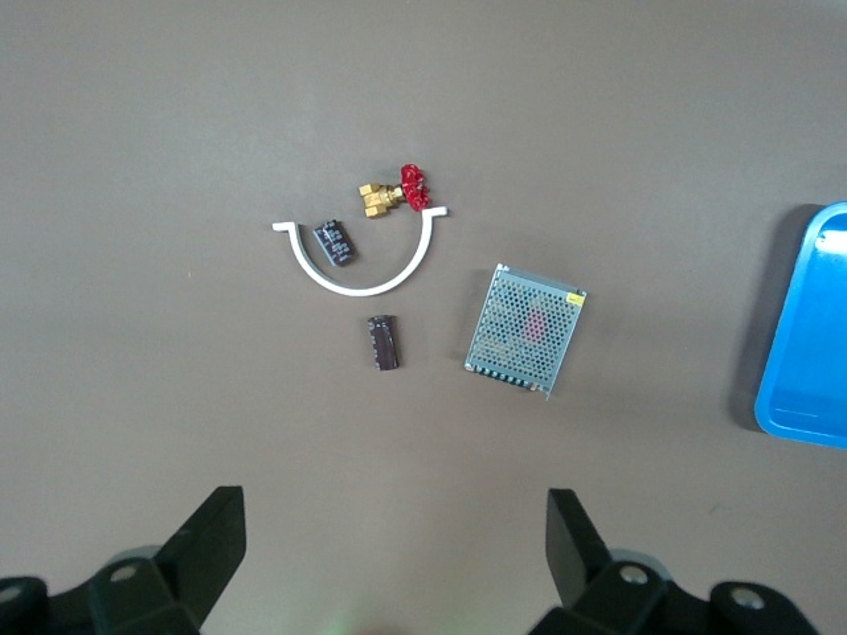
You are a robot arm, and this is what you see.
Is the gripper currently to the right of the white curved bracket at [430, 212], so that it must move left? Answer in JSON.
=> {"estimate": false}
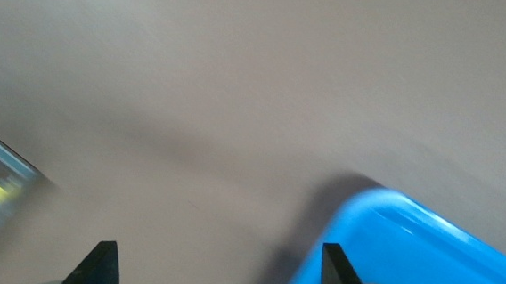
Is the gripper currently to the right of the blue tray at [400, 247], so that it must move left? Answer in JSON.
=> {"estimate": false}
